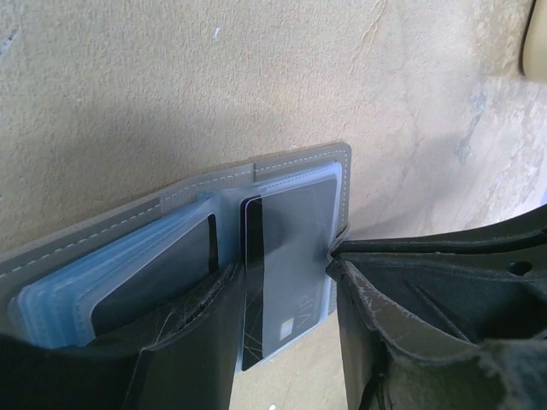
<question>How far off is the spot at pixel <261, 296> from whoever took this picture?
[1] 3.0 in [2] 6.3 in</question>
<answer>[2] 6.3 in</answer>
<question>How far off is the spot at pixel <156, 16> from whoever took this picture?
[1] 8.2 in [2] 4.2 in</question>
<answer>[2] 4.2 in</answer>
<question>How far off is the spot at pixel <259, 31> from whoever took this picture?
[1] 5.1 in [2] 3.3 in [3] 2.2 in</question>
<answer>[1] 5.1 in</answer>
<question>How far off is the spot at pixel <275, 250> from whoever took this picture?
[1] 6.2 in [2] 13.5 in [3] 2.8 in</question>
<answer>[1] 6.2 in</answer>
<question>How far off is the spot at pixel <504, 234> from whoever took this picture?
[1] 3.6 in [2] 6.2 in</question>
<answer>[2] 6.2 in</answer>
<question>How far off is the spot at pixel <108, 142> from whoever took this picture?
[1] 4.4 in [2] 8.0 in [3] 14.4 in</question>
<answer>[1] 4.4 in</answer>
